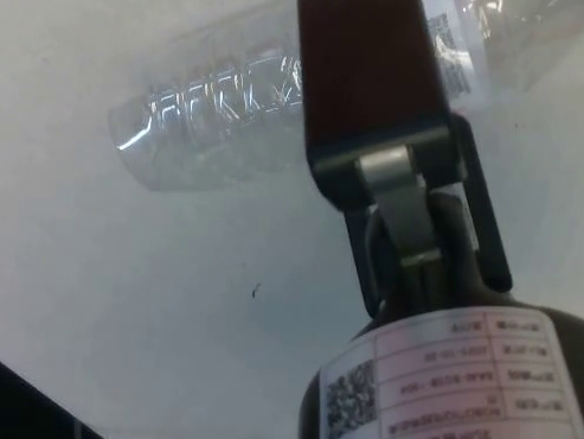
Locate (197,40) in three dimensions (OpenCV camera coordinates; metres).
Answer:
(-0.044, -0.083, 0.338)

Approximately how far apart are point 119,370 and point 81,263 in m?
0.120

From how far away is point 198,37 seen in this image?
13.25 inches

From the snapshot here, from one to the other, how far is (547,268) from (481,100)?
18.5 cm

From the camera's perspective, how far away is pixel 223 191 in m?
0.405

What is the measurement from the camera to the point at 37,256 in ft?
1.527

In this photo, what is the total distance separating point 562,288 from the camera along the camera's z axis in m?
0.426

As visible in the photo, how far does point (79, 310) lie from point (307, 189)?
0.202 m

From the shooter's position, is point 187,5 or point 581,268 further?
point 581,268

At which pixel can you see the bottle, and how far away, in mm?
[215,115], 298 mm

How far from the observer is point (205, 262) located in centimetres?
45.1

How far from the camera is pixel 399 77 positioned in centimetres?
14.2

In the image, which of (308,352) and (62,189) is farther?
(308,352)

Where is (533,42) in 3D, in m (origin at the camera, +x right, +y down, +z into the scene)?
(0.090, -0.066, 0.264)

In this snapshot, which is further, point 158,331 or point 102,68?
point 158,331

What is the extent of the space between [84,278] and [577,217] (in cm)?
30.5

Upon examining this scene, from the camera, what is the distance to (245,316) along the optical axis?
484mm

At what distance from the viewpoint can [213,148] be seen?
32.6cm
